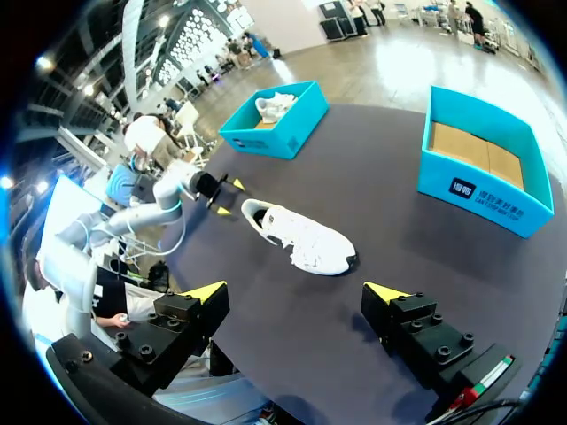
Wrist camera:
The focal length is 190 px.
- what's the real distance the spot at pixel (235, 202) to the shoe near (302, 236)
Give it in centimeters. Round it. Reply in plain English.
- Straight-line distance, the spot at pixel (235, 202) to the shoe near (302, 236): 38 cm.
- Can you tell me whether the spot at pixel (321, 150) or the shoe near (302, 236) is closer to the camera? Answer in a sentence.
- Checking the spot at pixel (321, 150) against the shoe near (302, 236), the one with less depth is the shoe near (302, 236).
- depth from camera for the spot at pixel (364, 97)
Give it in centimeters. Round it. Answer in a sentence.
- The spot at pixel (364, 97) sits 181 cm from the camera.
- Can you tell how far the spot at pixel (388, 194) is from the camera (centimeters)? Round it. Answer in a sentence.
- The depth of the spot at pixel (388, 194) is 42 cm.
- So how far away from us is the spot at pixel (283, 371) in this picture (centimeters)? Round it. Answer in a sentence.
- In this image, the depth of the spot at pixel (283, 371) is roughly 34 cm.
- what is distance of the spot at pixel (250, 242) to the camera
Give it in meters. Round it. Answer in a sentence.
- The depth of the spot at pixel (250, 242) is 0.55 m.
